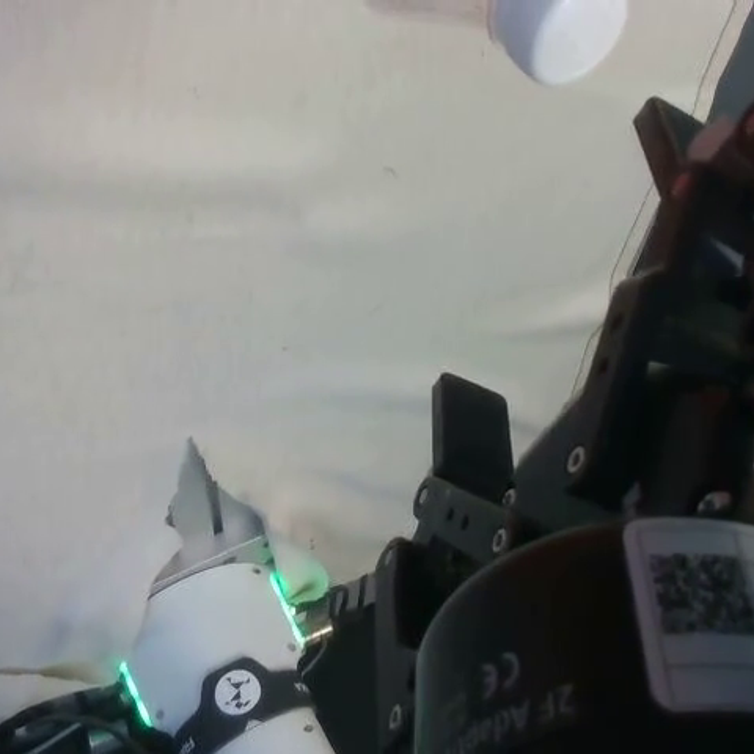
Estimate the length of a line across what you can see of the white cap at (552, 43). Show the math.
Real size ≈ 3.0 cm
Opposite edges: (500, 43), (614, 43)
Size in pixels = 614 − 500 = 114 px
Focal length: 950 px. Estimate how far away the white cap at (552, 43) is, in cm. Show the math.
Distance = focal length × real size / size in pixels = 950 × 3.0 / 114 = 25.0 cm
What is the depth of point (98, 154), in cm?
47.9
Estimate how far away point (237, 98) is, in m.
0.498
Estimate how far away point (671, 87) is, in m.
0.692
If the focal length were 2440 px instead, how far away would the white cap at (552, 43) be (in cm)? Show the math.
Distance = focal length × real size / size in pixels = 2440 × 3.0 / 114 = 64.2 cm
